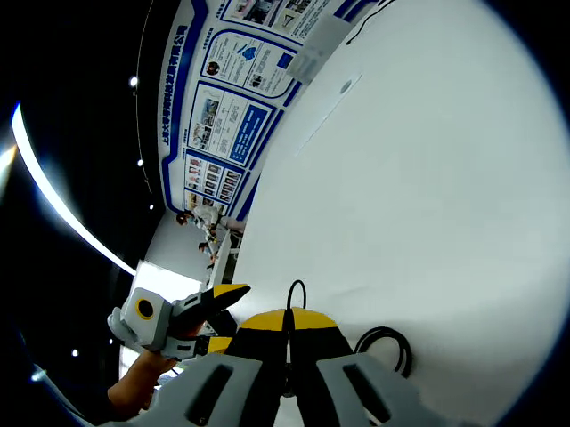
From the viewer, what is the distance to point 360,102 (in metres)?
0.241

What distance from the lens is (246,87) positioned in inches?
68.07

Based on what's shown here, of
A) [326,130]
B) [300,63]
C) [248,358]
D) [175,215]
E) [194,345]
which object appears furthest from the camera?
[175,215]

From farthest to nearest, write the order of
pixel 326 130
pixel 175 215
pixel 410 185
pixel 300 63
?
pixel 175 215, pixel 300 63, pixel 326 130, pixel 410 185

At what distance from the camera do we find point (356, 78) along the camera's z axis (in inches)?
11.02

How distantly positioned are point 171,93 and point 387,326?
283.0 centimetres

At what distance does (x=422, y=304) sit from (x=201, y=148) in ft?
9.944

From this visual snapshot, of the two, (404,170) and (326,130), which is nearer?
(404,170)

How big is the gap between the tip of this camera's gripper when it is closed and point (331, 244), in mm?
92

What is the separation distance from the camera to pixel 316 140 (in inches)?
14.47

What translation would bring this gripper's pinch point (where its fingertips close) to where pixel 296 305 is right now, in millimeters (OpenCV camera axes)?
(5, 44, 90)

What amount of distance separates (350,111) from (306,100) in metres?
0.515

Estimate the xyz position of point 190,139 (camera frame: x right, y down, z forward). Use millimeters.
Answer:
(-1476, -1215, 2355)

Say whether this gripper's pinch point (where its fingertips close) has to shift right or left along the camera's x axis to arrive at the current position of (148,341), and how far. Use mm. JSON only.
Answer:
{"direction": "left", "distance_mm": 168}

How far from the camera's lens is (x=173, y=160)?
2.720m

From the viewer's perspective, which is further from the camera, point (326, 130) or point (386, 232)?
point (326, 130)

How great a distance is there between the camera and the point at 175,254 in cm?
372.5

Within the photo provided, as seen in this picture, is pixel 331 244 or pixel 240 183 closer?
pixel 331 244

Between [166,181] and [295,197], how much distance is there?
380.6cm

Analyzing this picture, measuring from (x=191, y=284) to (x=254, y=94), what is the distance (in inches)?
150.48

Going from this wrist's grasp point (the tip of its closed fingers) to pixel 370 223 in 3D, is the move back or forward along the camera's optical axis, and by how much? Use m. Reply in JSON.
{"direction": "forward", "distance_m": 0.029}

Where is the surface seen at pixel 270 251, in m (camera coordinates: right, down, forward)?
(-0.038, 0.065, 0.388)

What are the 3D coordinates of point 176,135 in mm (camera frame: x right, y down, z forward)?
(-1700, -1286, 2283)

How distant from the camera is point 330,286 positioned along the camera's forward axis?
17.2 cm

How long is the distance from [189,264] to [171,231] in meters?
0.930

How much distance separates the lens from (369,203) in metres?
0.165

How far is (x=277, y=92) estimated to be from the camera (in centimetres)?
178.9
